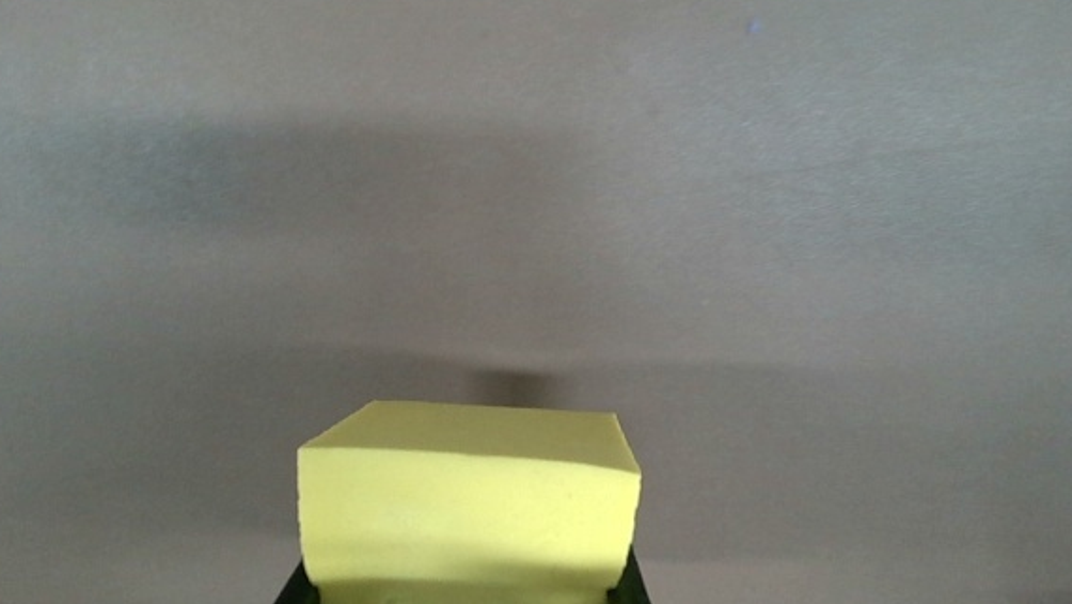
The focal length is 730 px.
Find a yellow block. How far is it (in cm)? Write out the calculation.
Position in the image: (465, 529)
Edge pixels: (311, 578), (615, 578)
Apparent size = 615 - 311 = 304 px
Actual size ≈ 5.7 cm
Depth = focal length * actual size / apparent size = 730 * 5.7 / 304 = 13.7 cm
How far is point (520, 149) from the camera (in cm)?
21.4
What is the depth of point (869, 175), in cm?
21.2
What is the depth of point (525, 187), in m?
0.22
